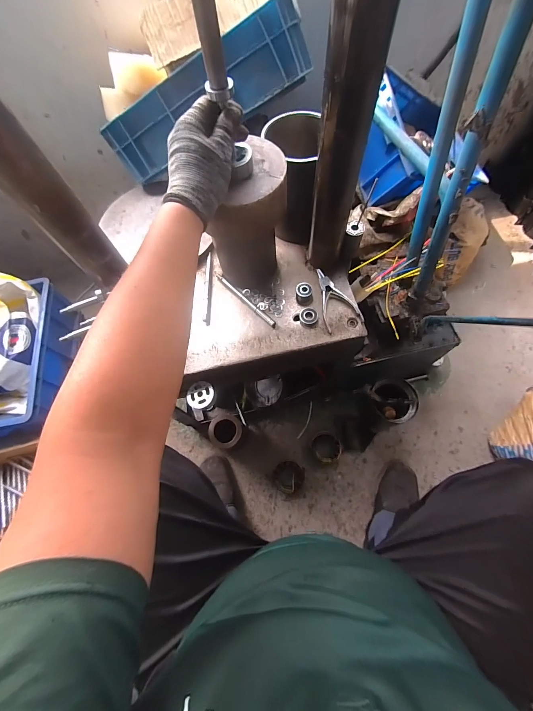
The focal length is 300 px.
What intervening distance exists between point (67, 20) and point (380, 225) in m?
0.82

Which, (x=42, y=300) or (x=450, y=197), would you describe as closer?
(x=450, y=197)

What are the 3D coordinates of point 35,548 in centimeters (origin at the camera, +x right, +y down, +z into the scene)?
(-14.1, 11.8, 19.3)

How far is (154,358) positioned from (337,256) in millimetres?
441

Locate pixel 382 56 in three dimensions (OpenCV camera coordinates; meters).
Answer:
(0.122, -0.313, 0.294)

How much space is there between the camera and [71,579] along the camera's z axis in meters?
0.19

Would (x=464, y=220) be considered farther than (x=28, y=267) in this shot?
No

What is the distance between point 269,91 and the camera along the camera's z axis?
1.804ft

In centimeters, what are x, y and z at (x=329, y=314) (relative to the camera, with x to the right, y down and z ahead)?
(12.0, -7.9, 56.0)

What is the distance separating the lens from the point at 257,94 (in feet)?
1.81

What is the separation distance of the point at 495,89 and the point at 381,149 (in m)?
0.40

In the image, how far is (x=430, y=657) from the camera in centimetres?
28.2

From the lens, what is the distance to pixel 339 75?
302mm

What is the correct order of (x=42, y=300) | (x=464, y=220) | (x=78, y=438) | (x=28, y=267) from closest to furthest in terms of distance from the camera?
(x=78, y=438), (x=42, y=300), (x=464, y=220), (x=28, y=267)

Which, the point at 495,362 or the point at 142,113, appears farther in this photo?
the point at 495,362

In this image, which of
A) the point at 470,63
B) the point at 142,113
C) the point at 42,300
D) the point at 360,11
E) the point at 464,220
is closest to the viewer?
the point at 360,11

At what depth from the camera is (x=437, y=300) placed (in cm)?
65.6

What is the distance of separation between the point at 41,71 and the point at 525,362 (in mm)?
1572

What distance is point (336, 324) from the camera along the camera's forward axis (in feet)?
1.81

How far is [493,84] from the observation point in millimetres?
321

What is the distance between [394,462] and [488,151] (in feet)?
4.40

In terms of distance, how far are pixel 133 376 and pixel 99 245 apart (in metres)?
0.35

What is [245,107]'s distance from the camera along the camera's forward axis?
56.6 cm
